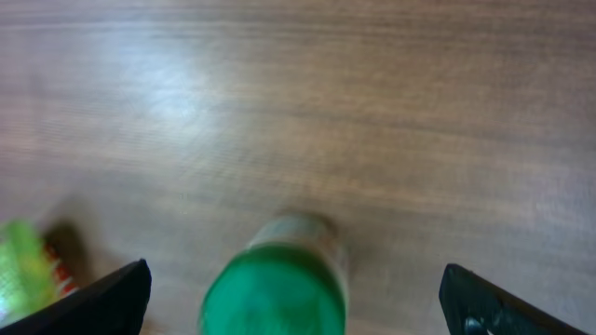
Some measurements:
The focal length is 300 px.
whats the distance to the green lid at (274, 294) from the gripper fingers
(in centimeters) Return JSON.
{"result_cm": 3.6}

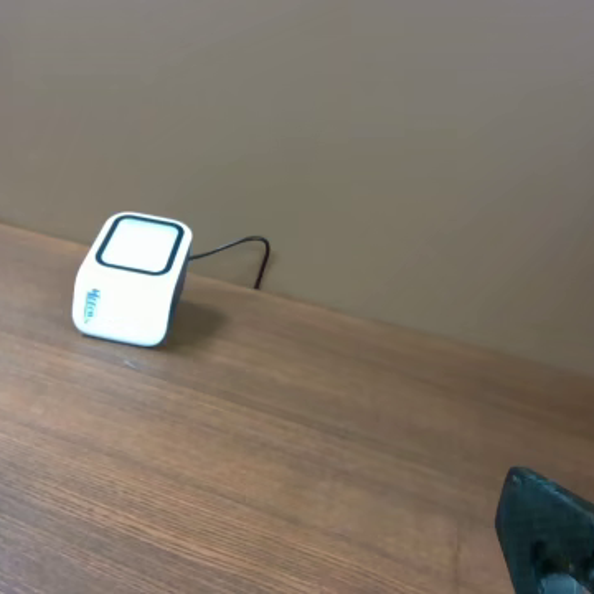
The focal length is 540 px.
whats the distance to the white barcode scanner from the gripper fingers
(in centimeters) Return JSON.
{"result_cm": 41.7}

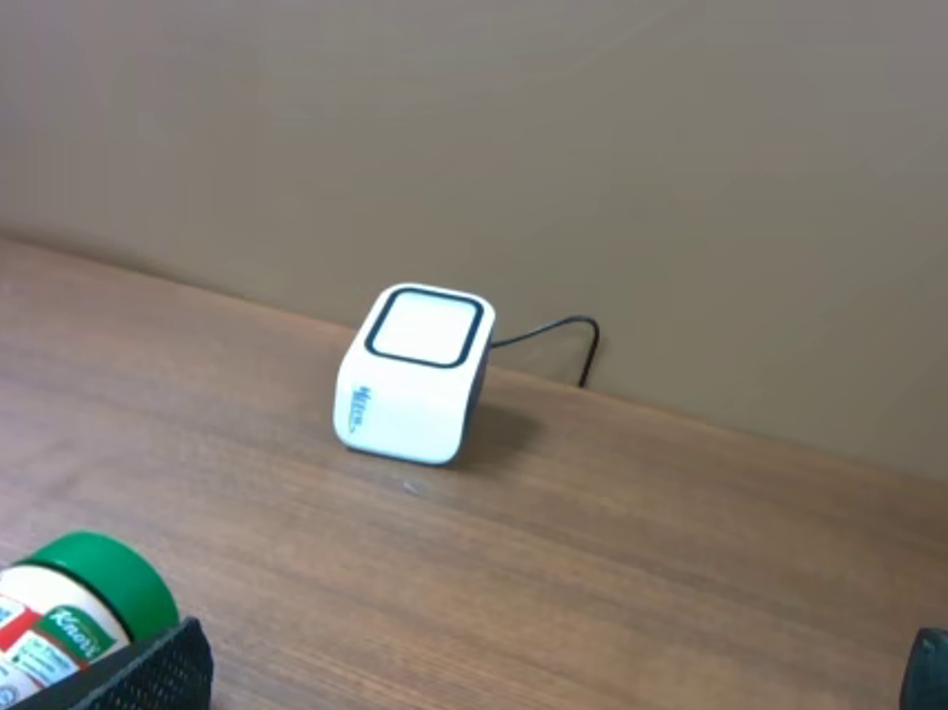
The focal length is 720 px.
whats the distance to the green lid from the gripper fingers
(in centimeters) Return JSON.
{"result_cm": 25.4}

